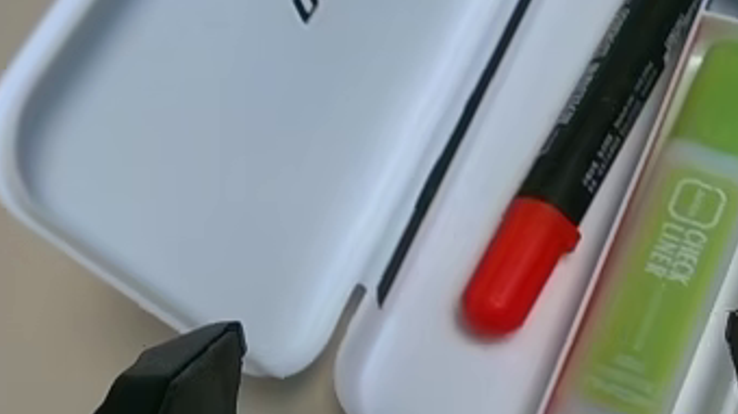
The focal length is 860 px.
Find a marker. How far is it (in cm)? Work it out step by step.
Location: (647, 31)
Opposite edges: (559, 120), (618, 153)
Apparent span = sqrt((618 - 559)^2 + (153 - 120)^2) = 68 px
Actual span: about 1.7 cm
Depth = focal length * actual span / apparent span = 860 * 1.7 / 68 = 21.5 cm
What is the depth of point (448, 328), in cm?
20.4
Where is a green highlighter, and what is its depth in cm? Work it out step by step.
Location: (667, 269)
Opposite edges: (624, 227), (725, 268)
Apparent span = sqrt((725 - 624)^2 + (268 - 227)^2) = 109 px
Actual span: about 2.5 cm
Depth = focal length * actual span / apparent span = 860 * 2.5 / 109 = 19.7 cm
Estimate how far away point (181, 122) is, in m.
0.166
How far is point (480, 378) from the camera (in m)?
0.198
